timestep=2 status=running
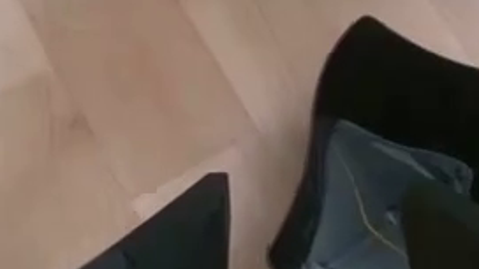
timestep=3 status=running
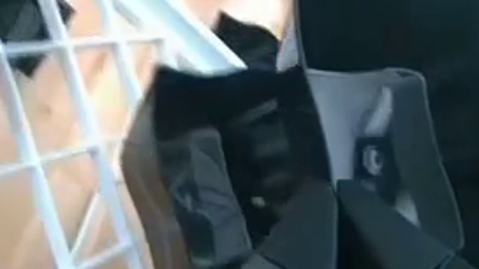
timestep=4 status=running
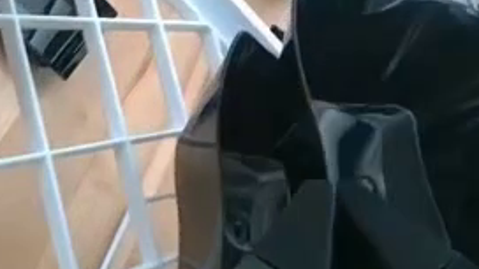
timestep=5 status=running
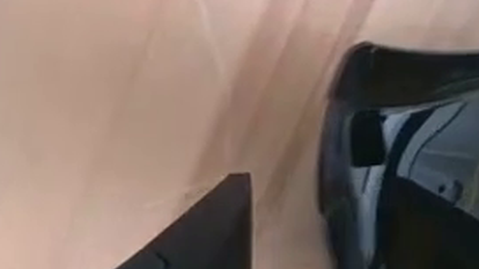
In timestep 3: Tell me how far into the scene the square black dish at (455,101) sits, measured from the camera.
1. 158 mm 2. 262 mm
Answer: 1. 158 mm
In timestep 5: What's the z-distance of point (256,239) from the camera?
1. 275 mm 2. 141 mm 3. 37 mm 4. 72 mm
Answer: 2. 141 mm
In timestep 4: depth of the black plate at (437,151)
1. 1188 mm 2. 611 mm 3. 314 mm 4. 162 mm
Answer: 4. 162 mm
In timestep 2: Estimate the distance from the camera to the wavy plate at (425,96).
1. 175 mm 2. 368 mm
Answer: 1. 175 mm
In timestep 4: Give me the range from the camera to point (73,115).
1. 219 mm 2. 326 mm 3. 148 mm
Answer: 2. 326 mm
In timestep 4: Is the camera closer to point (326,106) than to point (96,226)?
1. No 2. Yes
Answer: 2. Yes
